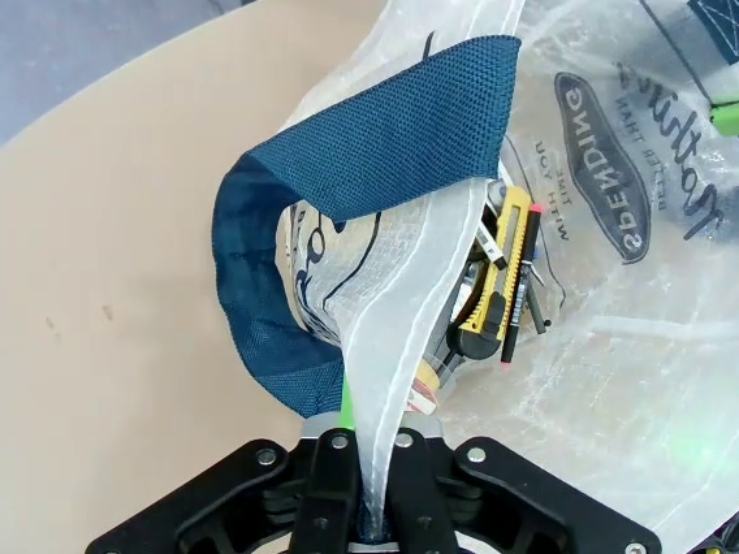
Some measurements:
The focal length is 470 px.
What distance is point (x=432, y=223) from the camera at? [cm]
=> It's about 12.5 centimeters away.
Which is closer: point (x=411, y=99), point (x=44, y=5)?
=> Point (x=411, y=99) is nearer.
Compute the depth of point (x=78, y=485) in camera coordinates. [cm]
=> It's about 32.9 centimeters away.
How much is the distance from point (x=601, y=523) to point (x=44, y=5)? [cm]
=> The distance is about 180.0 centimeters.
